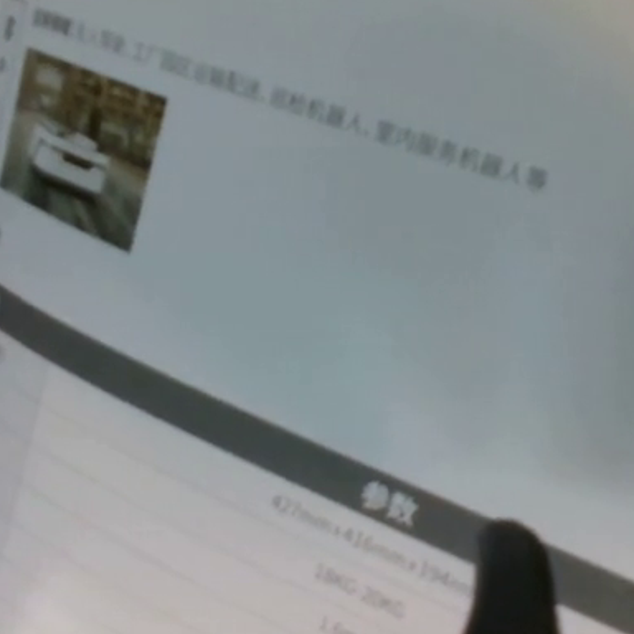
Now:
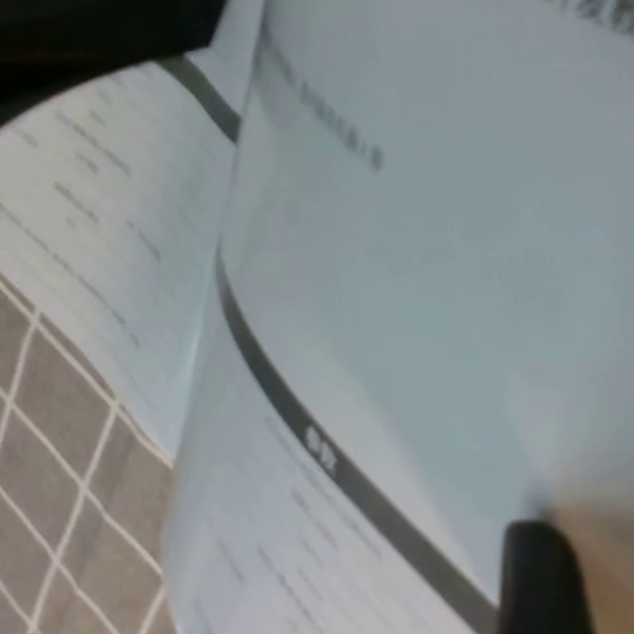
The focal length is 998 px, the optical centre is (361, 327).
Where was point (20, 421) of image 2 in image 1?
out of view
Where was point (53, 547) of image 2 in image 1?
out of view
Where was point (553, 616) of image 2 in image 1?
on the gripper
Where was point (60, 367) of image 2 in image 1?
out of view
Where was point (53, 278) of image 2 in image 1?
out of view
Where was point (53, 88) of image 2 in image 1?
out of view
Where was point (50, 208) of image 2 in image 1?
out of view
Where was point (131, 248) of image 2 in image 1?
out of view
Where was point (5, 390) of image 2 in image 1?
out of view
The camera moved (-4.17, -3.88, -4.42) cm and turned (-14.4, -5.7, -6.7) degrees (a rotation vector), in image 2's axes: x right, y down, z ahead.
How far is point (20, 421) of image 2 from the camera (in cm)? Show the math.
Match in image 1: out of view, so can't triangulate
Depth ≈ 37.7 cm
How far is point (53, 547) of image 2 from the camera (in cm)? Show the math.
Match in image 1: out of view, so can't triangulate
Depth ≈ 37.9 cm
